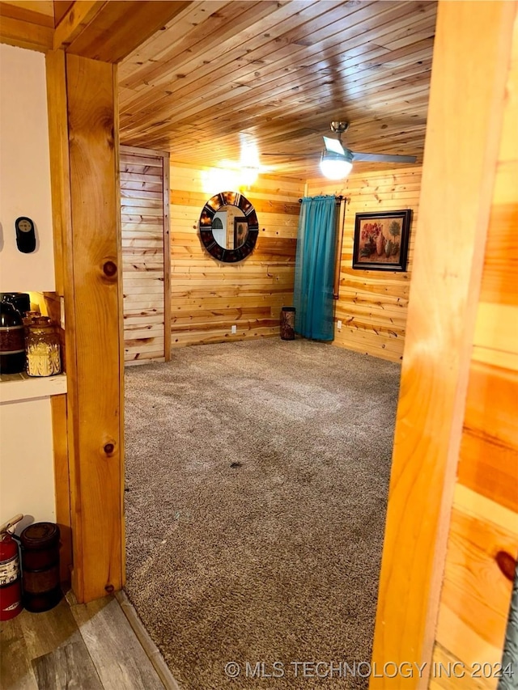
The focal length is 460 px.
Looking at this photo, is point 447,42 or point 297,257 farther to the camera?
point 297,257

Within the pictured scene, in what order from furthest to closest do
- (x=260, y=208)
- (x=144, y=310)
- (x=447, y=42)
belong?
(x=260, y=208), (x=144, y=310), (x=447, y=42)

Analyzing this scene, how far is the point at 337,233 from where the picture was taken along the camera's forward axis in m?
6.39

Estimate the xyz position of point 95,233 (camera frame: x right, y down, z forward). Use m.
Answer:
(-0.59, -0.40, 1.65)

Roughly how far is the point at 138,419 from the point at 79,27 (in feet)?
9.38

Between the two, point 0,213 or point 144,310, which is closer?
point 0,213

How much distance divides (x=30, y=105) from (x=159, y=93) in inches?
69.7

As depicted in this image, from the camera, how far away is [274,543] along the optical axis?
223 centimetres

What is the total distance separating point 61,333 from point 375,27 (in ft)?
6.18

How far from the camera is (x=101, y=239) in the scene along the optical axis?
1666 millimetres

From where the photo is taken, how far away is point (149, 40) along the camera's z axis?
2.29 meters

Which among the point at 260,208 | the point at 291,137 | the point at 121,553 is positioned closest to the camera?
the point at 121,553

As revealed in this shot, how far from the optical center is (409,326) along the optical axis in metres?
0.63

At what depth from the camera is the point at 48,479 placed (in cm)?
183

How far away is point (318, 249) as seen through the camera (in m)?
6.44

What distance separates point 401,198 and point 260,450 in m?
3.77

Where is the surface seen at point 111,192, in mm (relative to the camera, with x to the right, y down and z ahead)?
(-535, -552, 1662)

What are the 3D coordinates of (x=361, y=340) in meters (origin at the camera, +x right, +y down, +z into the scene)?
(1.40, -0.06, 6.27)

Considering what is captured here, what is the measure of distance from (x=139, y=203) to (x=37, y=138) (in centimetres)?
357

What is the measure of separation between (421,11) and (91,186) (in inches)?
59.7

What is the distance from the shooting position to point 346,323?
6.48m

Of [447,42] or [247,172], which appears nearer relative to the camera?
[447,42]

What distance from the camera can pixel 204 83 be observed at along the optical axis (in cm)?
286
